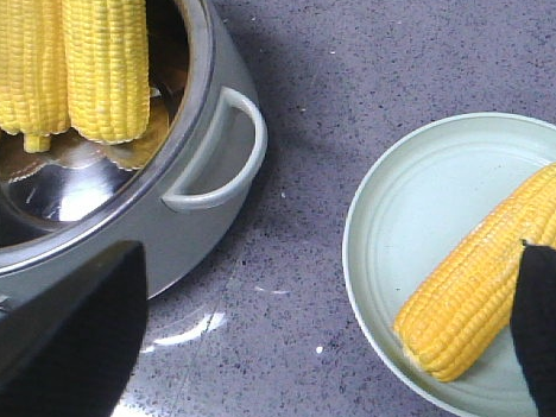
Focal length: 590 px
1. where's the corn relative to the fingertips? xyz in millimeters, axes x right, y down, z forward
(68, 68, 214)
